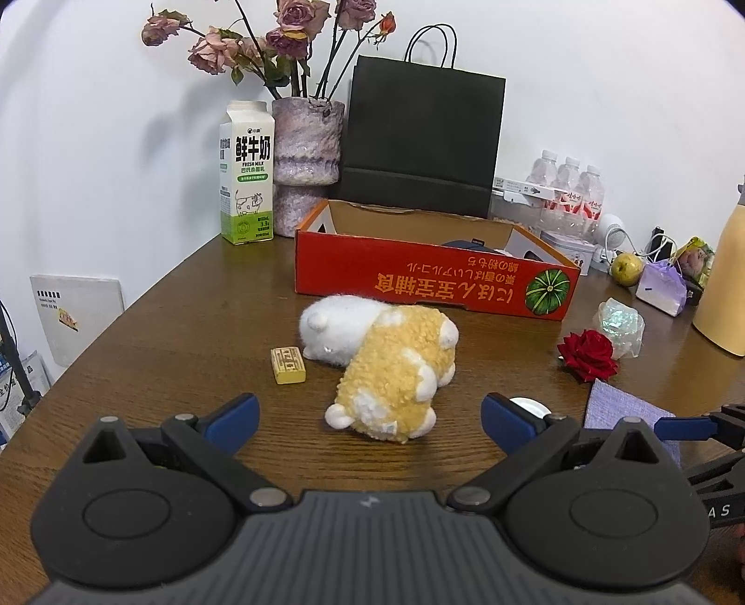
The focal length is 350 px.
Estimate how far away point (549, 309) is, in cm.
37.6
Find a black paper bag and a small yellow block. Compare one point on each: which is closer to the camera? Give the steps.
Black paper bag: at (422, 140), depth ≈ 51.3 cm
Small yellow block: at (287, 371), depth ≈ 23.6 cm
Depths: 23.6 < 51.3
Closer: small yellow block
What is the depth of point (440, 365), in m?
0.212
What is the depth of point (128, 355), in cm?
23.9
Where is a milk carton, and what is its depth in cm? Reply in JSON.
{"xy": [247, 175], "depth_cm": 48.2}
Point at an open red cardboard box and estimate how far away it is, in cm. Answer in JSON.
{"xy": [433, 282], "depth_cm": 36.3}
